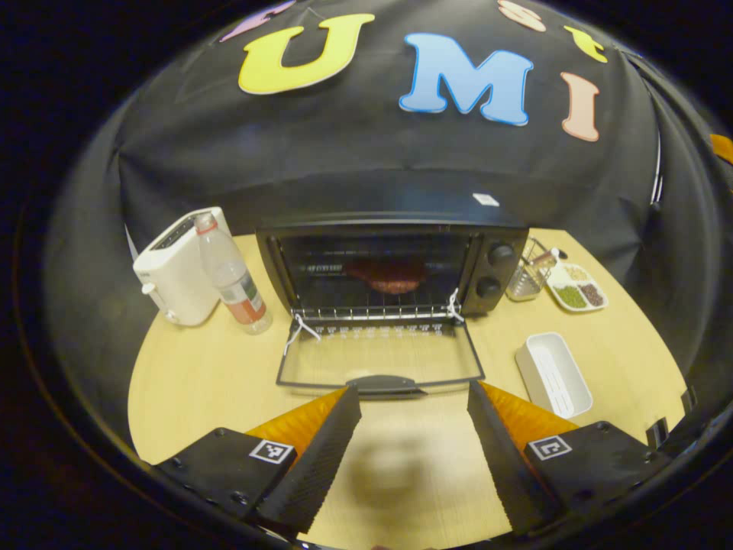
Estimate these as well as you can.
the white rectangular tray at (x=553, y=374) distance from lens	10.4 in
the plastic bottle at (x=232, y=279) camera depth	12.7 in
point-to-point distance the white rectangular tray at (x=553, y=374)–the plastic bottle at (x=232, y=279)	20.1 in
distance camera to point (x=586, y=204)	22.8 in
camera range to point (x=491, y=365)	11.9 in
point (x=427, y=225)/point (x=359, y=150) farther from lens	point (x=359, y=150)
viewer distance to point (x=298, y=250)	13.4 in
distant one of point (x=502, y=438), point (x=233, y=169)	point (x=233, y=169)
